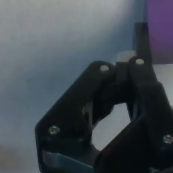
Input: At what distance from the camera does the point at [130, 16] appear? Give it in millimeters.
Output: That's 275 mm.
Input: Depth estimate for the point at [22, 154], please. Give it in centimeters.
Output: Around 33.6 cm.
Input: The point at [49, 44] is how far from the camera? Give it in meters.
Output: Somewhere near 0.282 m.
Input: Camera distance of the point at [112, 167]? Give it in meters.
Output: Around 0.138 m.
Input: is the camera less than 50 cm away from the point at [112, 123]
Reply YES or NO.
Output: YES.
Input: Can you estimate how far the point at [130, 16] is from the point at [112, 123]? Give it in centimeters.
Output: That's roughly 9.0 cm.
